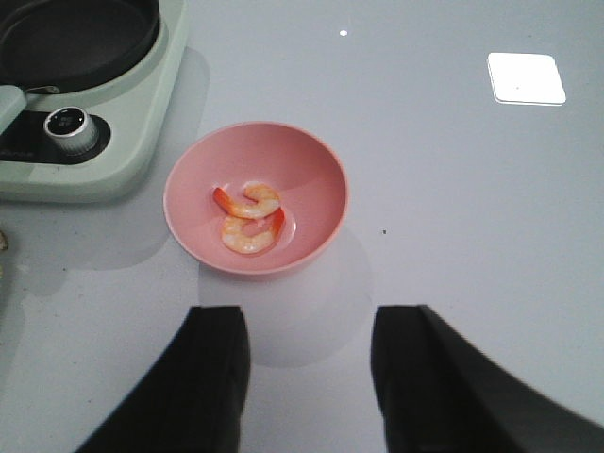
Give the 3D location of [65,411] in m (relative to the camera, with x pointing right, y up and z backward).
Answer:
(-0.156, -0.131, -0.313)

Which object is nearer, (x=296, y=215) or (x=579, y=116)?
(x=296, y=215)

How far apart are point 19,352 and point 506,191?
16.04 inches

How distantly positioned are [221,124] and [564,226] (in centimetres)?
32.0

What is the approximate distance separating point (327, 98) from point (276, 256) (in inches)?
7.52

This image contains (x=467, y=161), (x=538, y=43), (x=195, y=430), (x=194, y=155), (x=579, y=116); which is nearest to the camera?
(x=195, y=430)

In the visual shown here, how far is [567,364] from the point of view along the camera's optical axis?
1.084 feet

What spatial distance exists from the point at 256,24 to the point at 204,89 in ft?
0.387

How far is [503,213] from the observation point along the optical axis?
1.308 feet

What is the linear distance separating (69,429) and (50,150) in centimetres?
19.8

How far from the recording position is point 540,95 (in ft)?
1.561

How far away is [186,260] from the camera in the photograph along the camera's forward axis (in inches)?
14.74

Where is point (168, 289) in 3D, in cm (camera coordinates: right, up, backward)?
(-10.1, -5.7, -36.1)

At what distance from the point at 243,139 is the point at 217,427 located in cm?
31.6

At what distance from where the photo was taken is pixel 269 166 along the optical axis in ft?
1.275

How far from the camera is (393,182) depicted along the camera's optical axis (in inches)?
16.33

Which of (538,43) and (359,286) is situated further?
(538,43)

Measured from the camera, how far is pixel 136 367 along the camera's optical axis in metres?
0.330

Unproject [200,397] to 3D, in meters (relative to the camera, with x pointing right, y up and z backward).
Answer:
(-0.017, -0.032, -0.082)

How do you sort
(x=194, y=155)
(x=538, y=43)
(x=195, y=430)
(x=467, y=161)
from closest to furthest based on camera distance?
(x=195, y=430) → (x=194, y=155) → (x=467, y=161) → (x=538, y=43)

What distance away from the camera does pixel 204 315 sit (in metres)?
0.107

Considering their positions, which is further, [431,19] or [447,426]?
[431,19]

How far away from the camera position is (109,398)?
318 mm
